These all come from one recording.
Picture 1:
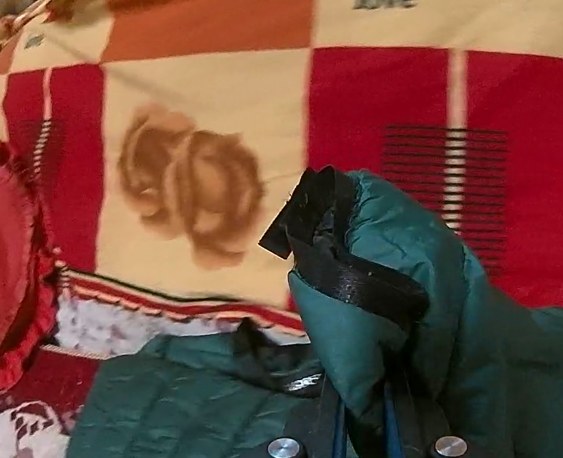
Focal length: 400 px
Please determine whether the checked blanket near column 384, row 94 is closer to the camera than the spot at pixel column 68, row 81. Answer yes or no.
Yes.
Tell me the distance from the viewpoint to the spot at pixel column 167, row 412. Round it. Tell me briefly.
The depth is 32 centimeters.
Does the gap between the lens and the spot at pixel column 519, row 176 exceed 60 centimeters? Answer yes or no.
No.
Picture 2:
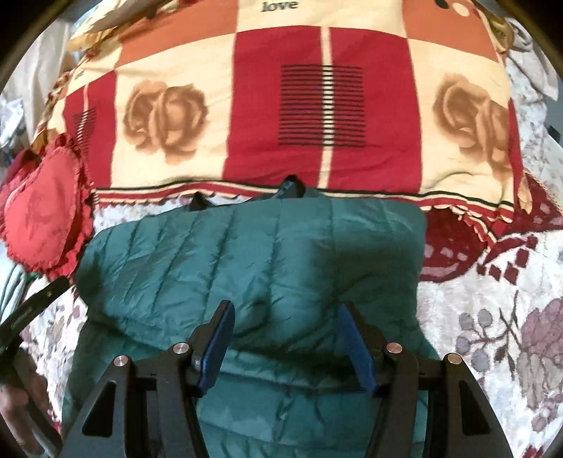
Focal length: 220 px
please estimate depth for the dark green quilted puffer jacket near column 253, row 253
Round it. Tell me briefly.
Around 18 centimeters.
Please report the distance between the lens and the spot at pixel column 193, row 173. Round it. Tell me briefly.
The spot at pixel column 193, row 173 sits about 30 centimeters away.
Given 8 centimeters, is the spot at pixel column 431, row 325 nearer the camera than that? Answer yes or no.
No.
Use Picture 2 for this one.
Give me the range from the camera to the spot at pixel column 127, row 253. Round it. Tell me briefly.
It's 22 centimeters away.
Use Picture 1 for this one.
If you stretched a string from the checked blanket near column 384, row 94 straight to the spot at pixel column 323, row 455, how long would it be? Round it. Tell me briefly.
About 33 centimeters apart.
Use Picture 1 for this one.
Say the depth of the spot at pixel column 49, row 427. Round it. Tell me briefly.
That's 43 centimeters.
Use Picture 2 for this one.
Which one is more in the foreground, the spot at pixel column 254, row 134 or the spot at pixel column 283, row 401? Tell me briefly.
The spot at pixel column 283, row 401 is the nearer one.
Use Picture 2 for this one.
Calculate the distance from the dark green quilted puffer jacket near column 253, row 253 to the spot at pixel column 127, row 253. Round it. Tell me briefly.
About 17 centimeters.
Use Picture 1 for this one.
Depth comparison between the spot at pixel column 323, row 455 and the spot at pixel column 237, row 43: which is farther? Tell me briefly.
It's the spot at pixel column 237, row 43.
